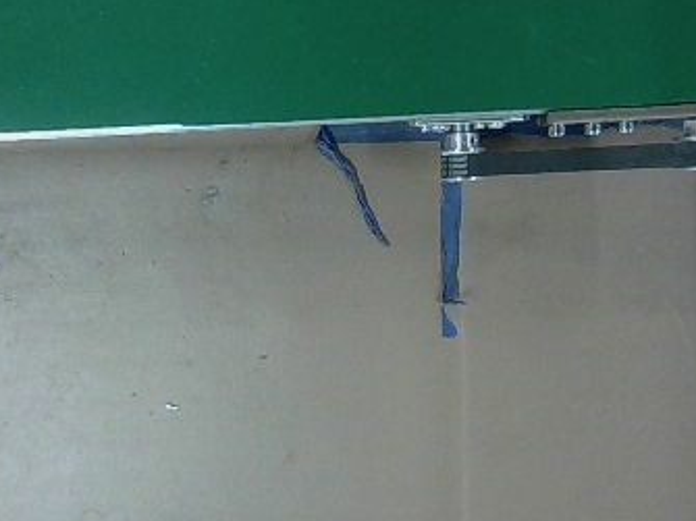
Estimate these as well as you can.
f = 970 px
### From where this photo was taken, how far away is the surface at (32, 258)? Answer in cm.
~47.8 centimetres

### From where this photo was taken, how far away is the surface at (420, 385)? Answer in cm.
~47.9 centimetres

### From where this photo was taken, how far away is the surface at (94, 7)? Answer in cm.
~39.6 centimetres

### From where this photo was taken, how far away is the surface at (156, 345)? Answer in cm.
~48.1 centimetres

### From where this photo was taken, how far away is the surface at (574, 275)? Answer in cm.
~47.1 centimetres

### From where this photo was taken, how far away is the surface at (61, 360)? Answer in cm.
~48.3 centimetres

